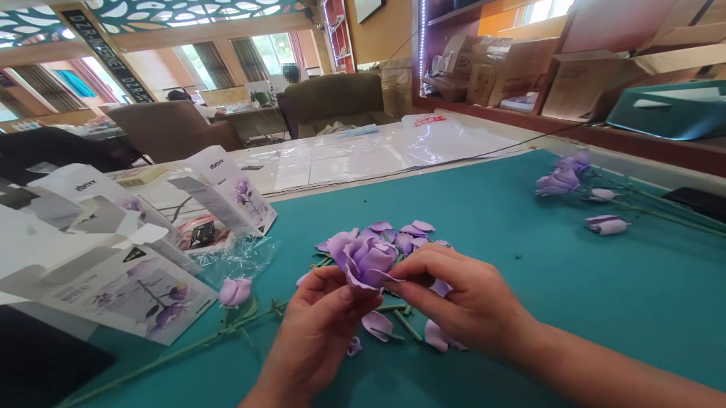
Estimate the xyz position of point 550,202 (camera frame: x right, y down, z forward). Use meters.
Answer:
(0.397, -0.005, 0.495)

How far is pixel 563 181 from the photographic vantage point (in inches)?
17.24

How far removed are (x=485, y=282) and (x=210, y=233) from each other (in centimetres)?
53.2

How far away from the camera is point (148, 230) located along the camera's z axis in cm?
26.9

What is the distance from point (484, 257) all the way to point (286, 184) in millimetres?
569

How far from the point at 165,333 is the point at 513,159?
0.89 metres

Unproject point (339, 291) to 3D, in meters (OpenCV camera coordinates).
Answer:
(-0.022, 0.107, 0.218)

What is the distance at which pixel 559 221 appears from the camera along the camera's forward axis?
441 mm

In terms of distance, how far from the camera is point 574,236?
0.40 m

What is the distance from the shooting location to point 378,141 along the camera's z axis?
973 mm

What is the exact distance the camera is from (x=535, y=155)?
676 mm

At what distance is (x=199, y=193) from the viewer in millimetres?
374

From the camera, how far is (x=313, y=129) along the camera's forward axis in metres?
1.70

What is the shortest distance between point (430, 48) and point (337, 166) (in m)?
1.12

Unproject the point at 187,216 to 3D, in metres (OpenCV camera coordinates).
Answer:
(-0.473, 0.042, 0.594)

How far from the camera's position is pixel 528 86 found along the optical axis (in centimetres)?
83.7
